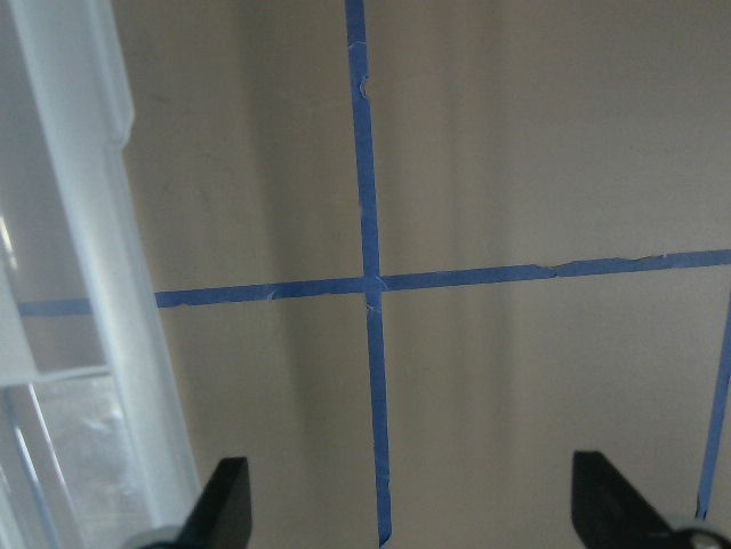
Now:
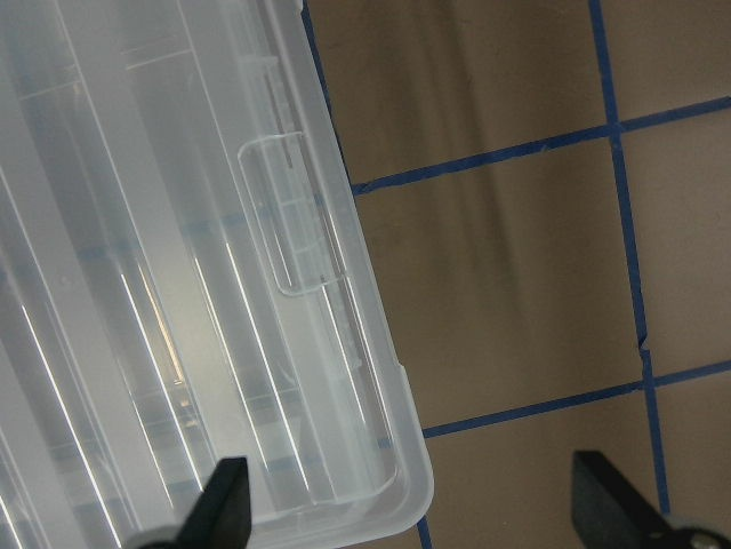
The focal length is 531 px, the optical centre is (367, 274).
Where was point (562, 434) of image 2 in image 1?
out of view
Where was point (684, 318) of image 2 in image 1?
[441, 522]
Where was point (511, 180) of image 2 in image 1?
[220, 331]
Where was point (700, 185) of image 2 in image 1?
[482, 371]
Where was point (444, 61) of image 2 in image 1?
[124, 152]
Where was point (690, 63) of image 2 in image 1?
[490, 212]
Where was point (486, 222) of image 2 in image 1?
[181, 381]
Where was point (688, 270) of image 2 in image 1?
[452, 469]
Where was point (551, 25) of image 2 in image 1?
[292, 127]
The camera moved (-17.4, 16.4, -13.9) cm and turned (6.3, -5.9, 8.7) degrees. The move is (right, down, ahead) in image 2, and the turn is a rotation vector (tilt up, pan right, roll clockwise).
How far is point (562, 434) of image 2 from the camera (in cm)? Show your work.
Same point in image 1: out of view, so can't triangulate
Depth ≈ 51.0 cm
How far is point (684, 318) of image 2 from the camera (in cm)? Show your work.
Same point in image 1: (441, 522)
Lens distortion: small
With the camera's turn undone = (441, 522) rotated by (-6.3, 5.9, -8.7) degrees = (549, 584)
Disparity in y = 584 - 318 = 266 px
Pixels from centre = 584 - 274 = 310 px
Depth = (focal length × move down - pixels from centre × move ahead) / disparity = (531 × 16.4 - 310 × (-13.9)) / 266 = (8708.4 - (-4309)) / 266 = 13017.4 / 266 = 48.9 cm
